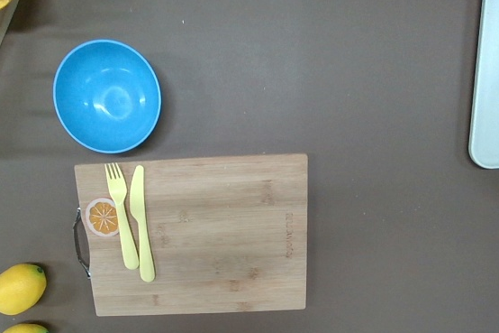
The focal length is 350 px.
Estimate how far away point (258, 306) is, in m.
0.541
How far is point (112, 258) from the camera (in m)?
0.526
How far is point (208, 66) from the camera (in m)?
0.471
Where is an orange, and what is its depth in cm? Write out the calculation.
Location: (100, 212)
Edges: (97, 199), (104, 236)
Span in the image = sqrt((104 - 97)^2 + (236 - 199)^2) = 38 px
Real span ≈ 5.6 cm
Depth = focal length * real span / span in the image = 350 * 5.6 / 38 = 51.6 cm
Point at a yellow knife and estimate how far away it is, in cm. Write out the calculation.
Location: (138, 182)
Edges: (135, 171), (146, 281)
Span in the image = sqrt((146 - 135)^2 + (281 - 171)^2) = 111 px
Real span ≈ 16.6 cm
Depth = focal length * real span / span in the image = 350 * 16.6 / 111 = 52.3 cm
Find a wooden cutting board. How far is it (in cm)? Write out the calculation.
Location: (228, 217)
Edges: (88, 239), (306, 231)
Span in the image = sqrt((306 - 88)^2 + (239 - 231)^2) = 218 px
Real span ≈ 32.3 cm
Depth = focal length * real span / span in the image = 350 * 32.3 / 218 = 51.9 cm
